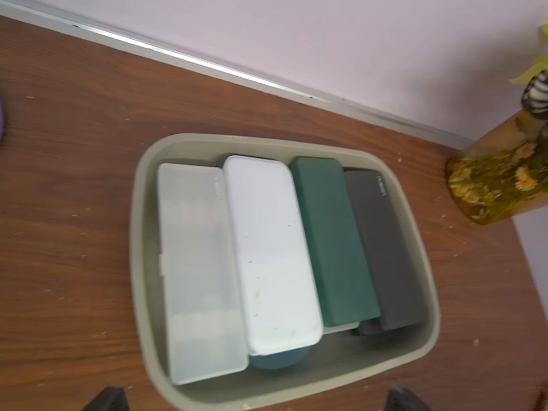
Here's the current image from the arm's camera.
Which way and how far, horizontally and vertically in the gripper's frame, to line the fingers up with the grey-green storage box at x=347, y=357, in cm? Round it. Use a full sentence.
The alignment correction needed for the grey-green storage box at x=347, y=357 in the end effector's frame is 11 centimeters to the right and 21 centimeters down.
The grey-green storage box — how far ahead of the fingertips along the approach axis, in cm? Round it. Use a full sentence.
For the fingertips to be even with the grey-green storage box, the arm must advance 18 centimeters.
